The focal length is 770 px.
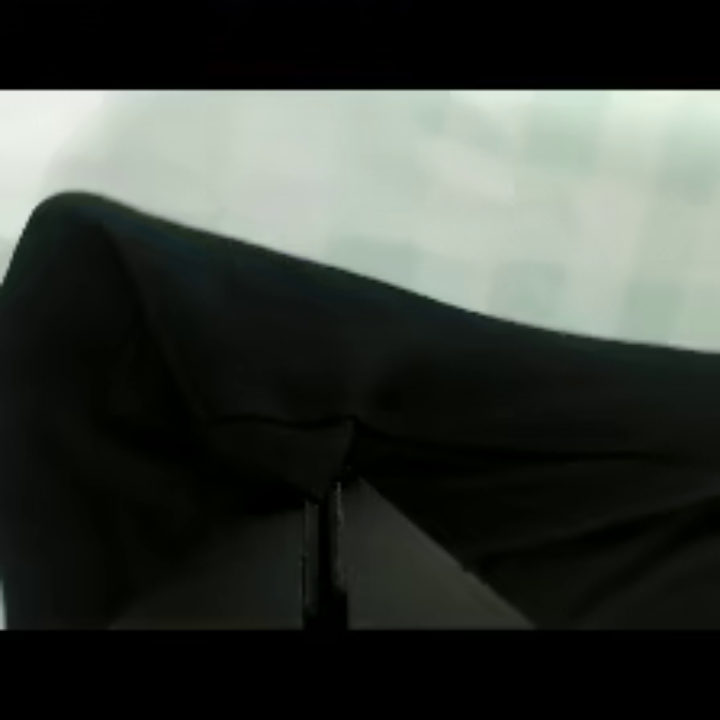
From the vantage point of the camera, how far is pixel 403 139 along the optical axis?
0.879ft

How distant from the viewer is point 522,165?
295mm

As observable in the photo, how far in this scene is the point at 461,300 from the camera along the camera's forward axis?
299mm

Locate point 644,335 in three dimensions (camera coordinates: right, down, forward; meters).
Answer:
(0.141, -0.017, 0.354)

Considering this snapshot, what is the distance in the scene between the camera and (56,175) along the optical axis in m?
0.219

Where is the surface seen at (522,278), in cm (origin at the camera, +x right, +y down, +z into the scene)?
(7.5, -3.8, 31.1)

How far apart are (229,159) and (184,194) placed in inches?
0.71

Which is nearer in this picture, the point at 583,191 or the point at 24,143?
the point at 24,143

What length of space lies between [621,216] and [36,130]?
0.233 meters

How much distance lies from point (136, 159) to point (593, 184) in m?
0.185

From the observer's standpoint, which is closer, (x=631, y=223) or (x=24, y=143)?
(x=24, y=143)

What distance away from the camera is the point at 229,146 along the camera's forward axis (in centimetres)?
23.9

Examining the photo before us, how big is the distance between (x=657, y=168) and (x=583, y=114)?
1.96 inches

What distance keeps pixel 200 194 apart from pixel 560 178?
0.485 feet

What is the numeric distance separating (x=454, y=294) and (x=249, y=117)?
4.12 inches

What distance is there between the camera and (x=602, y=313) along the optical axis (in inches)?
13.29

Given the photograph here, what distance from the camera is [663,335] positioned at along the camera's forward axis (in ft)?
1.181

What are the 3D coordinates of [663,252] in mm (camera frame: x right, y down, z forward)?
(146, -54, 344)

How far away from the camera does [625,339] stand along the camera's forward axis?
34.7 centimetres

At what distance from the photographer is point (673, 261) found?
0.349 m
